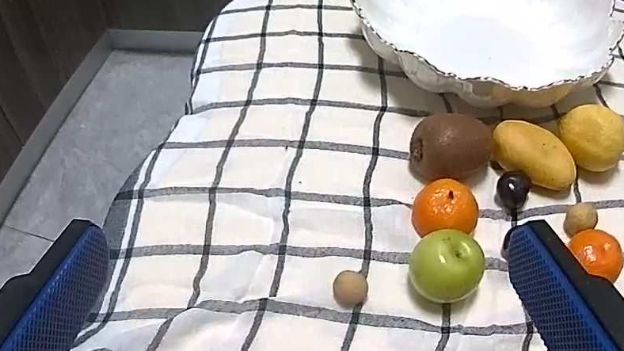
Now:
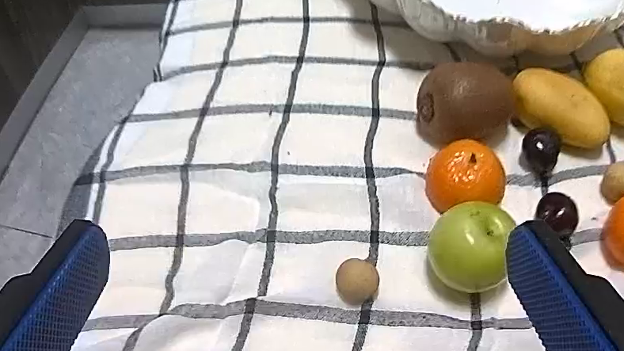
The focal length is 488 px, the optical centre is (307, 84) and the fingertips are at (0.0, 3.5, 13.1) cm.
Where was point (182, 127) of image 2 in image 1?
[210, 155]
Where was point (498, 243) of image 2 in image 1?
[464, 263]
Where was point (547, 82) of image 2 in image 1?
[523, 132]
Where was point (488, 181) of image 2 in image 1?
[463, 213]
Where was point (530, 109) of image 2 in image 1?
[506, 155]
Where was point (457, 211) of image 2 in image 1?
[433, 236]
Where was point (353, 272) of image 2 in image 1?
[348, 281]
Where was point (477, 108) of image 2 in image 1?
[459, 152]
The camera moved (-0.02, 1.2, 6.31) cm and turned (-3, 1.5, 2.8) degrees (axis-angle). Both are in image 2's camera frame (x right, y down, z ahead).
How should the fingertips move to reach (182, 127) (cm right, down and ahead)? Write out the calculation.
In image 1: (210, 155)
Lens distortion: too large to triangulate
Estimated depth ≈ 33.9 cm
Right of the camera ≈ -8.9 cm
Down from the camera ≈ 3.0 cm
From the fingertips = (right, down, depth) - fingertips = (-8.9, 3.0, 33.9) - (0.0, 3.5, 13.1) = (-8.9, -0.5, 20.8) cm
Between the fingers? no
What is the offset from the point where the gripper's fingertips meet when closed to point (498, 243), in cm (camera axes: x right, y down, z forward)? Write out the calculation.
In image 1: (464, 263)
Lens distortion: large, but it has little effect on this depth
With the camera's turn undone = (464, 263) rotated by (3, -1.5, -2.8) degrees = (455, 226)
Shift in x = 455 - 498 = -43 px
Pixels from centre = 455 - 307 = 148 px
Depth = (focal length · move right - pixels from centre · move ahead) / shift = (488 · (-0.02) - 148 · 6.31) / (-43) = (-9.76 - 933.88) / (-43) = -943.64 / (-43) = 21.9 cm
Right of the camera ≈ 9.5 cm
Down from the camera ≈ 7.9 cm
From the fingertips = (right, down, depth) - fingertips = (9.5, 7.9, 21.9) - (0.0, 3.5, 13.1) = (9.5, 4.4, 8.8) cm
Between the fingers? no
